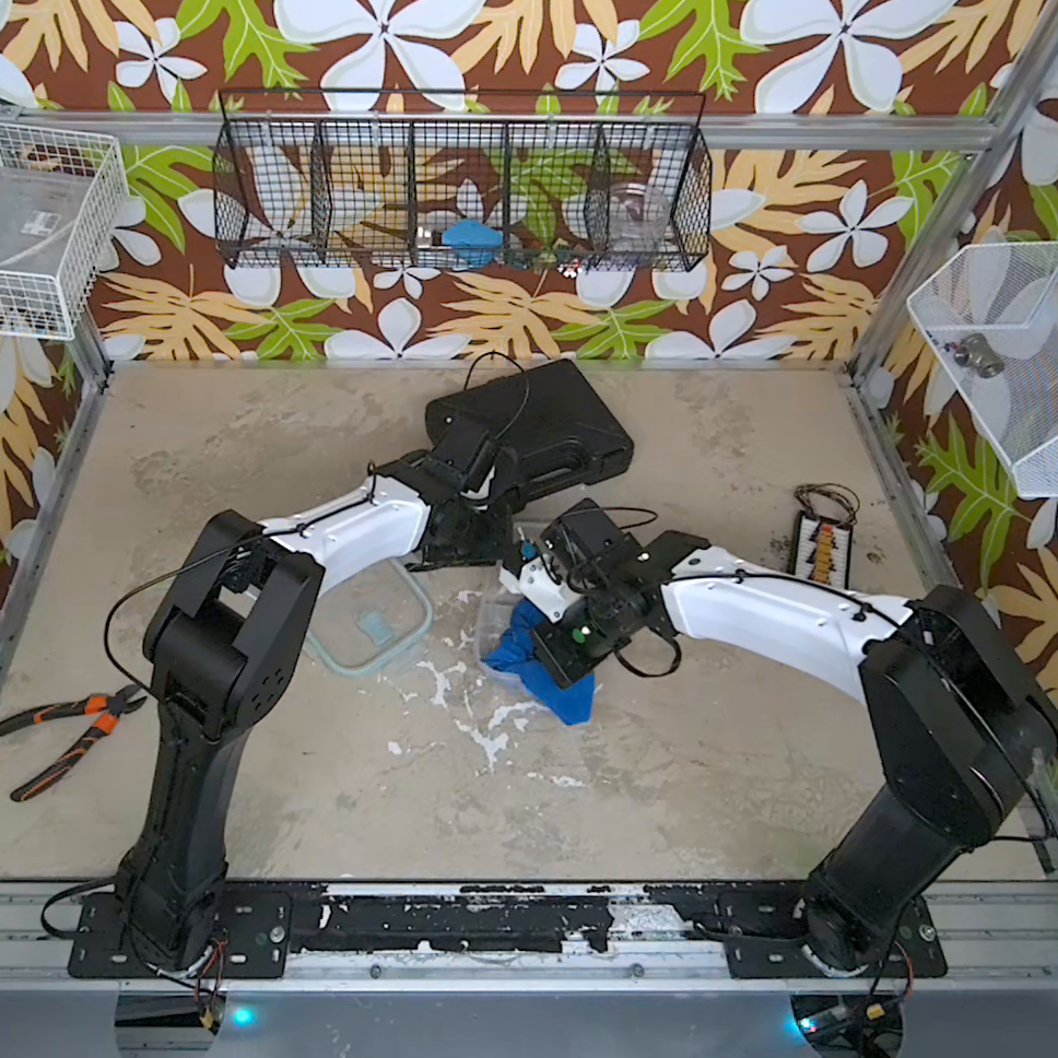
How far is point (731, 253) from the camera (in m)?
1.111
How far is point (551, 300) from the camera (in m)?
1.184
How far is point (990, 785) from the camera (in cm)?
45.9
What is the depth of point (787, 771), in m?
0.858
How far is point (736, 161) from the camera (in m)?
1.003
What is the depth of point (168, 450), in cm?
113.0
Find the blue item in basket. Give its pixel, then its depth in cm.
(473, 242), 95.6 cm
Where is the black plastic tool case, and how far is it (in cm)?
(525, 433), 106.1 cm
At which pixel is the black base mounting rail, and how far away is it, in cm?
(756, 937), 75.3 cm
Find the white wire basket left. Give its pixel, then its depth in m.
(14, 227), 0.870 m
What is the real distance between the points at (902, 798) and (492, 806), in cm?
43.7
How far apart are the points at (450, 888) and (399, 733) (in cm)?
16.0
